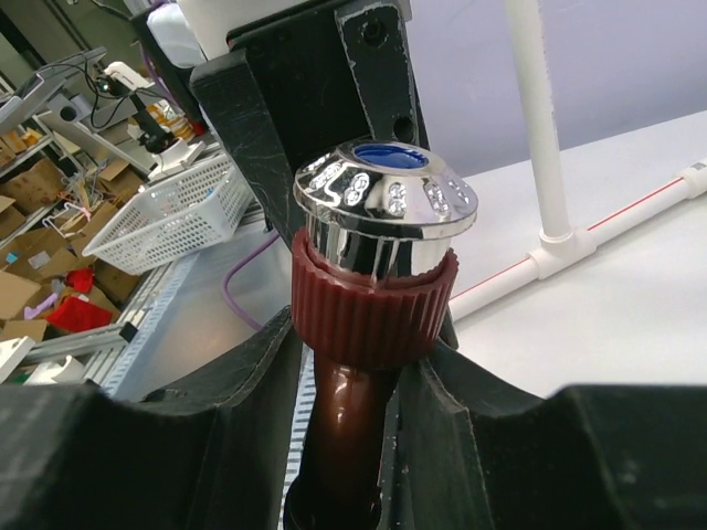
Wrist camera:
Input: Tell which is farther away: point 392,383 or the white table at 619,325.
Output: The white table at 619,325
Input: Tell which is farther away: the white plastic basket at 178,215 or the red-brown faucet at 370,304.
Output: The white plastic basket
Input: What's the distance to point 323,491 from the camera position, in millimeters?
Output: Approx. 117 mm
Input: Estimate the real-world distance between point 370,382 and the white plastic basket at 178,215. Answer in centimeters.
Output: Approx. 80.2 cm
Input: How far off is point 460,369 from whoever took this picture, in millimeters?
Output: Approx. 91 mm
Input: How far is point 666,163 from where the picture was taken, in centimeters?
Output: Approx. 52.4 cm
